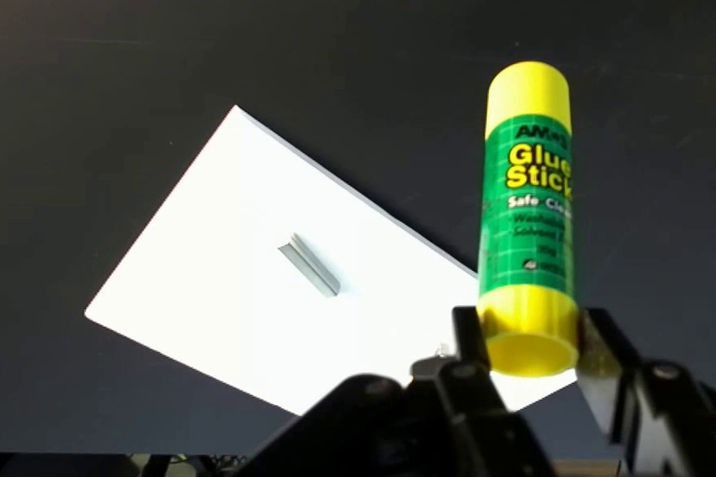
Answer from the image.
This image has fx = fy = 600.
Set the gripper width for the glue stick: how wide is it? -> Around 2.6cm
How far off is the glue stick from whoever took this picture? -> Around 16.4cm
